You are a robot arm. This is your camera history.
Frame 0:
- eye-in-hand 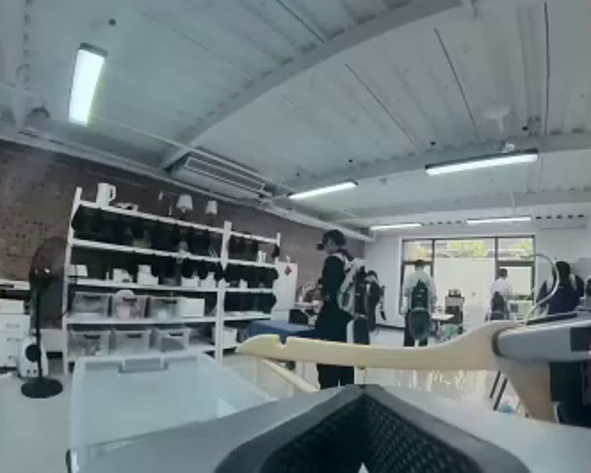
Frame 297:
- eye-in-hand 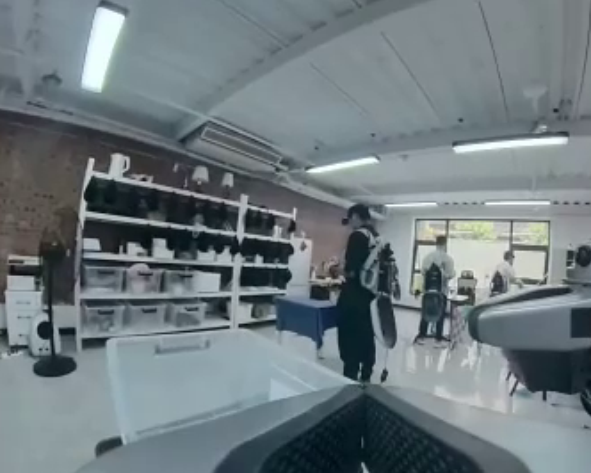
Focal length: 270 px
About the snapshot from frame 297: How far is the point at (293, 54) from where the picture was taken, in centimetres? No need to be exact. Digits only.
198
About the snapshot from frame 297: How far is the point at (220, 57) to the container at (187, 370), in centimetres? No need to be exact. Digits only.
259
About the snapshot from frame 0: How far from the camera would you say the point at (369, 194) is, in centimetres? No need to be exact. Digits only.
469
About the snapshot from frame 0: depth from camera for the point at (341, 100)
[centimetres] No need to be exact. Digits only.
239
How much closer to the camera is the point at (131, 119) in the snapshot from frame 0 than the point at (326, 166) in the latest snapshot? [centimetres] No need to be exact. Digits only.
76
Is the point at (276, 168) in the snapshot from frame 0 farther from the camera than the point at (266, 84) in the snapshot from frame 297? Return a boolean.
true
